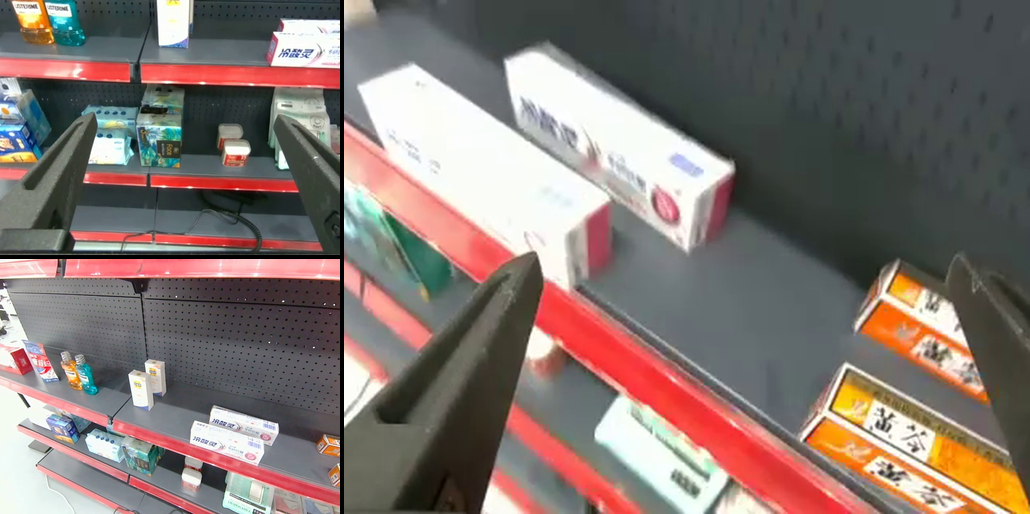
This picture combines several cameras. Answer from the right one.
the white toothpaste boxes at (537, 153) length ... 8 inches
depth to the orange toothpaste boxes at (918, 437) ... 11 inches
